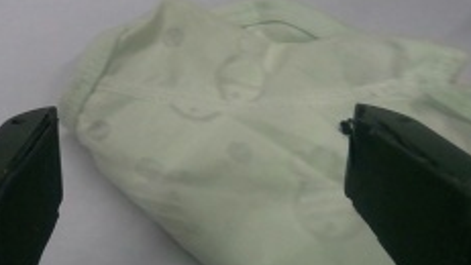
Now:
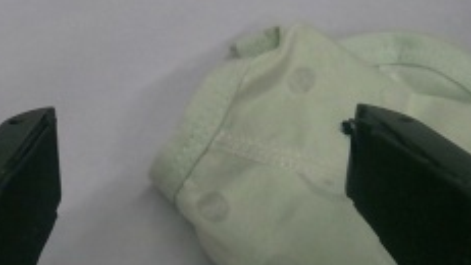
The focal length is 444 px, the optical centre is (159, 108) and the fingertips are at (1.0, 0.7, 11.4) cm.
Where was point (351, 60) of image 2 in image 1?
[213, 19]
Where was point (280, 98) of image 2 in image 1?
[156, 52]
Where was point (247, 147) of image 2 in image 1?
[126, 88]
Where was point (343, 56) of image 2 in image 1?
[205, 16]
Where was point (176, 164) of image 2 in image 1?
[71, 103]
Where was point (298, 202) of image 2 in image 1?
[168, 124]
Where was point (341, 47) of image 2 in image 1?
[205, 11]
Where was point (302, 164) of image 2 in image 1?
[173, 98]
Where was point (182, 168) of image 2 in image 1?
[75, 105]
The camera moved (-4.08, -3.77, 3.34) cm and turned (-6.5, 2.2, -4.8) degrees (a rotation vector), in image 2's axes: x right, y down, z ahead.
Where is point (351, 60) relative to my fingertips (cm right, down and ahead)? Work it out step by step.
In image 1: (213, 19)
Lens distortion: small
Without the rotation = (213, 19) rotated by (6.5, -2.2, 4.8) degrees = (207, -30)
Parallax in x = 207 - 351 = -144 px
Pixels from centre = 207 - 159 = 48 px
Depth = (focal length × move right - pixels from centre × move ahead) / parallax = (444 × (-4.08) - 48 × 3.34) / (-144) = (-1811.52 - 160.32) / (-144) = -1971.84 / (-144) = 13.7 cm
Right of the camera = (x - centre x) × depth / focal length = (351 - 159) × 13.7 / 444 = 5.9 cm
Down from the camera = (y - centre y) × depth / focal length = (60 - 108) × 13.7 / 444 = -1.5 cm
Offset = (right, down, depth) - fingertips = (5.9, -1.5, 13.7) - (1.0, 0.7, 11.4) = (4.9, -2.2, 2.3) cm
Between the fingers? no
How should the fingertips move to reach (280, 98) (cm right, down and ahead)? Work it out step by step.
In image 1: (156, 52)
Lens distortion: small
Without the rotation = (156, 52) rotated by (6.5, -2.2, 4.8) degrees = (146, -1)
Parallax in x = 146 - 280 = -134 px
Pixels from centre = 146 - 159 = -13 px
Depth = (focal length × move right - pixels from centre × move ahead) / parallax = (444 × (-4.08) - (-13) × 3.34) / (-134) = (-1811.52 - (-43.42)) / (-134) = -1768.1 / (-134) = 13.2 cm
Right of the camera = (x - centre x) × depth / focal length = (280 - 159) × 13.2 / 444 = 3.6 cm
Down from the camera = (y - centre y) × depth / focal length = (98 - 108) × 13.2 / 444 = -0.3 cm
Offset = (right, down, depth) - fingertips = (3.6, -0.3, 13.2) - (1.0, 0.7, 11.4) = (2.6, -1.0, 1.8) cm
Between the fingers? no
